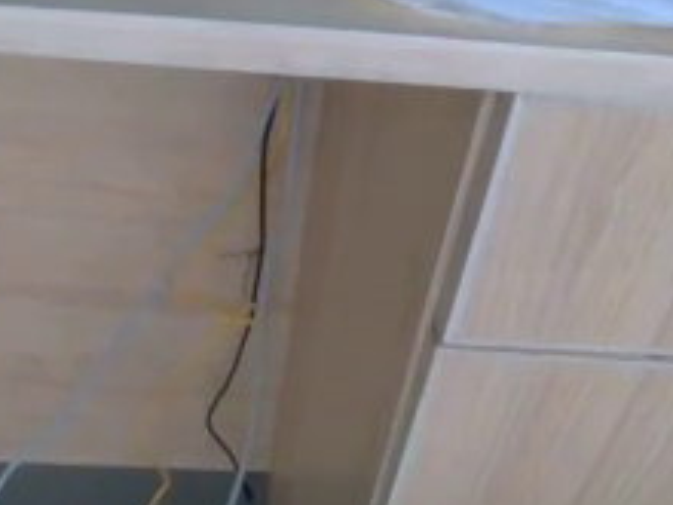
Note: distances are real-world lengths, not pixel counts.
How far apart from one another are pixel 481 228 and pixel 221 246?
623mm

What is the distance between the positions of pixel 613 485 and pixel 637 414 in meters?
0.056

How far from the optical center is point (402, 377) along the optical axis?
0.449 m

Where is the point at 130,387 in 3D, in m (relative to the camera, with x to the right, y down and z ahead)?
(-0.236, 0.152, 1.123)

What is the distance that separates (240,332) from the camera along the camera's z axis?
3.478 feet

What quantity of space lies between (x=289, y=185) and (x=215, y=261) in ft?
0.427

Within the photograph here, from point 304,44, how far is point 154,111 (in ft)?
1.861

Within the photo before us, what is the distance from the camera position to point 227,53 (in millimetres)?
311

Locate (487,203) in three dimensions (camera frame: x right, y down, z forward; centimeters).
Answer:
(5.3, -1.7, 36.2)

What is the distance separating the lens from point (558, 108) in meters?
0.334

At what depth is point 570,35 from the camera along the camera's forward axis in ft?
1.048

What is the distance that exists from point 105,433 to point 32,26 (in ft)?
3.099

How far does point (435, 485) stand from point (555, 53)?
243 mm

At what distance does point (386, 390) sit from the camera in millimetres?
489

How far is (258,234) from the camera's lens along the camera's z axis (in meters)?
0.961

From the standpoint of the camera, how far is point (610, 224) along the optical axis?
372 millimetres

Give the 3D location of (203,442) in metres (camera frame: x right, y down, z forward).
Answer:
(-0.161, 0.226, 1.190)

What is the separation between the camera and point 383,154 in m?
0.531
